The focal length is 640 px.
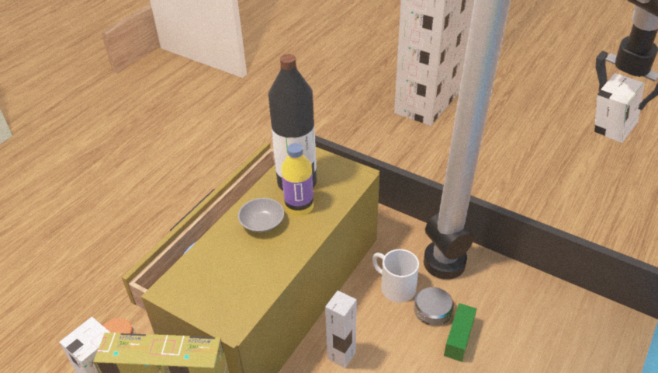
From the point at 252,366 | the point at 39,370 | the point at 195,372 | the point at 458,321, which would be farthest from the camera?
the point at 39,370

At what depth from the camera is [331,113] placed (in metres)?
2.974

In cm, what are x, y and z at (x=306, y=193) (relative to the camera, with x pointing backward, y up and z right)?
(-130.1, -1.3, -4.5)

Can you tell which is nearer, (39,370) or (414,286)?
(414,286)

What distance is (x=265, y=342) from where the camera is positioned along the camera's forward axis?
47.45 inches

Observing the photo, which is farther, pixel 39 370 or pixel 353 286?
pixel 39 370

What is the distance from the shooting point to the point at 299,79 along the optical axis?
122.2 cm

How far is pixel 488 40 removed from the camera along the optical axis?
108.6 cm

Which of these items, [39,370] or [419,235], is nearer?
[419,235]

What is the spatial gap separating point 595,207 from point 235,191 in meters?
1.613

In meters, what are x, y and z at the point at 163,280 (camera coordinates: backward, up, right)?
(-1.218, -0.178, -0.315)

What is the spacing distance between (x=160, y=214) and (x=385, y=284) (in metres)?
1.345

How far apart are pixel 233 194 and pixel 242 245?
216mm

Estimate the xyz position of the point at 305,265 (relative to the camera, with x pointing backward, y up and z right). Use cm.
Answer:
(-124.2, -15.3, -4.6)

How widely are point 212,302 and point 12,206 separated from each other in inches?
68.64

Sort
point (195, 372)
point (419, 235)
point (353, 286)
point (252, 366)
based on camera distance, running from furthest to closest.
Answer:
point (419, 235)
point (353, 286)
point (252, 366)
point (195, 372)

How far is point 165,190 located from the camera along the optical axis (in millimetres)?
2609

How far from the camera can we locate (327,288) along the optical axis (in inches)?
54.80

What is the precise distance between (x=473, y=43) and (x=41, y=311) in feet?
5.793

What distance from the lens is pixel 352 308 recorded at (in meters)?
1.222

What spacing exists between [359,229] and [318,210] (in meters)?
0.141

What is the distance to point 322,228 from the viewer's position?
1309 mm

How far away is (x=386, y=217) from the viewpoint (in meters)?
1.633
